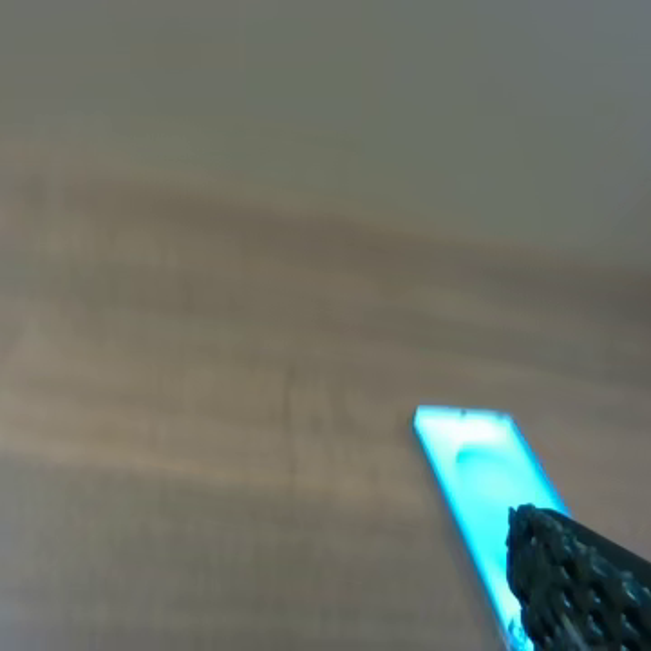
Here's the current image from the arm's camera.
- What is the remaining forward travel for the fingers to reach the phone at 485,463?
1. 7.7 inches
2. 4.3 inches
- 1. 7.7 inches
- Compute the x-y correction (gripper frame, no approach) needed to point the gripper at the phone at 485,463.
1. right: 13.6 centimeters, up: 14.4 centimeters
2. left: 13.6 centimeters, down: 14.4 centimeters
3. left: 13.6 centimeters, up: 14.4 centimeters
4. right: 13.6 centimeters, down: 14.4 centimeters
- 4. right: 13.6 centimeters, down: 14.4 centimeters
